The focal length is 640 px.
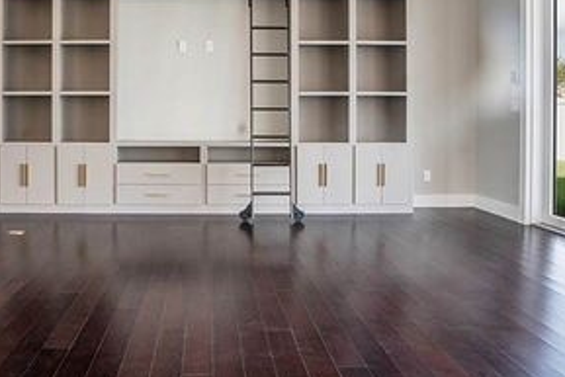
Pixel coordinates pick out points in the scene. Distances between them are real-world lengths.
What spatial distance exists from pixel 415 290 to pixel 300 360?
1325 millimetres

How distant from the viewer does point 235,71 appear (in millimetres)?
6608

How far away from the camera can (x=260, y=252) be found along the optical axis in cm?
472

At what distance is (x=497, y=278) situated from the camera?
13.5ft

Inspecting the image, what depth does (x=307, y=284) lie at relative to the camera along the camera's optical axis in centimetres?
387

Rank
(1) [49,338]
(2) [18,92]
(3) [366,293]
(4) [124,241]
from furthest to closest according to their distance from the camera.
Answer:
1. (2) [18,92]
2. (4) [124,241]
3. (3) [366,293]
4. (1) [49,338]

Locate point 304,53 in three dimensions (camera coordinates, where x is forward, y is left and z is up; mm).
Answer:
(6829, -207, 1465)

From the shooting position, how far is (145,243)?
16.2 feet

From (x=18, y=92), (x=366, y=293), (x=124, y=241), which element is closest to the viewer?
(x=366, y=293)

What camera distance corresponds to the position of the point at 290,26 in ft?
20.8

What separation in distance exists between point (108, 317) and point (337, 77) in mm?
4342

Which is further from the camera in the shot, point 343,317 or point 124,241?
point 124,241

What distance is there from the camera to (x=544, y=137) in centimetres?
600

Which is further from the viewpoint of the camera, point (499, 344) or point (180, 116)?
point (180, 116)

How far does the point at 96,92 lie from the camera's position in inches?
243

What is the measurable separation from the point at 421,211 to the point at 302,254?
2435 mm

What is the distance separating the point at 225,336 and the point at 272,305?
55cm

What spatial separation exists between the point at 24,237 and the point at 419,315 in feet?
10.6

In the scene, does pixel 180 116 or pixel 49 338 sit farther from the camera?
pixel 180 116

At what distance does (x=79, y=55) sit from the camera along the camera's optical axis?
6.52 meters

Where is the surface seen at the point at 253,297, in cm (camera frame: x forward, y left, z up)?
(354, 18, -58)

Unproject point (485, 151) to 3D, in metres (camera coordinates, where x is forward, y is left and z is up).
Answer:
(6.87, -2.05, 0.41)

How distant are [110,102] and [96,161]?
0.62 meters
